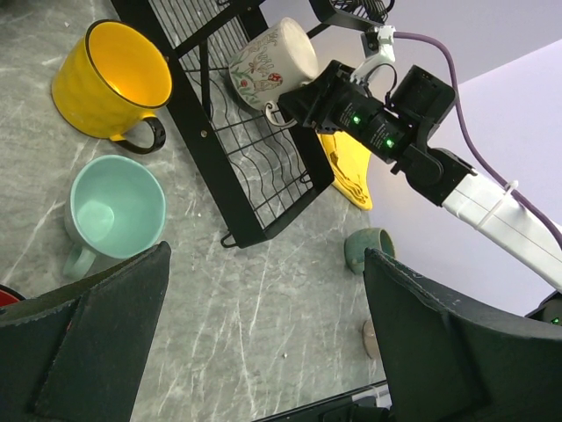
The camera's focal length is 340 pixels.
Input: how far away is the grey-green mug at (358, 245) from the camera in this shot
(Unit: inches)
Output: Around 28.9 inches.
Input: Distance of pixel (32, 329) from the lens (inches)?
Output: Maybe 2.7 inches.
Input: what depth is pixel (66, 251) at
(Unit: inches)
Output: Roughly 12.2 inches from the viewpoint.
